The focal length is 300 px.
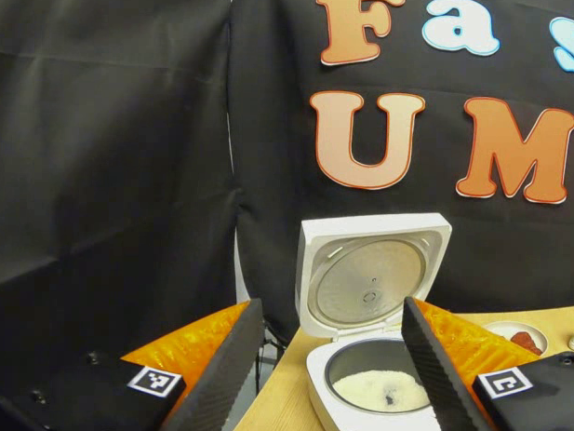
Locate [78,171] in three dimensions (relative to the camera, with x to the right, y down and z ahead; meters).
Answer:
(-0.394, -0.074, 0.449)

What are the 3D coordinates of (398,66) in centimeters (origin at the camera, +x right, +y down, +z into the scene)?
(28.4, -44.0, 64.4)

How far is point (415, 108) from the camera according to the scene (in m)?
0.657

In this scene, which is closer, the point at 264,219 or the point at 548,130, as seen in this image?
the point at 548,130

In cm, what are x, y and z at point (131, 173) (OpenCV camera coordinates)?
(-33.9, -9.0, 57.4)

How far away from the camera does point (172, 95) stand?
63.2 cm

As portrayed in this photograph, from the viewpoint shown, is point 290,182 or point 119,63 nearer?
point 119,63

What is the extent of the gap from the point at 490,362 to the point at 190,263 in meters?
0.809

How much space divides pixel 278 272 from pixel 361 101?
2.204ft

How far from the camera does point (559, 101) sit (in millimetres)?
483

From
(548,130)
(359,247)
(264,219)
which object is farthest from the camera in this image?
(264,219)

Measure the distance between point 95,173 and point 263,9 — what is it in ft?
2.468

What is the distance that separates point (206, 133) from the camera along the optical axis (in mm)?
786

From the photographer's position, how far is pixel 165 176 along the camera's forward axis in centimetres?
67.2

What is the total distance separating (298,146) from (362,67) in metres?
0.319

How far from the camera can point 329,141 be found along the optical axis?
776 millimetres

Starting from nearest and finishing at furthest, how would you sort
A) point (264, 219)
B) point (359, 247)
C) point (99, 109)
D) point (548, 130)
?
point (359, 247) < point (99, 109) < point (548, 130) < point (264, 219)

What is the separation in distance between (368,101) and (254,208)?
1.669ft

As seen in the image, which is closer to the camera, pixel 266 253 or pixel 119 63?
pixel 119 63

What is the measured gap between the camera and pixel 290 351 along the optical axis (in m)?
0.636

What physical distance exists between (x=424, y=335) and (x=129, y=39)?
726 millimetres

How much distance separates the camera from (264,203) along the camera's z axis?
3.062 feet

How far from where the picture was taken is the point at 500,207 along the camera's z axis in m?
0.640
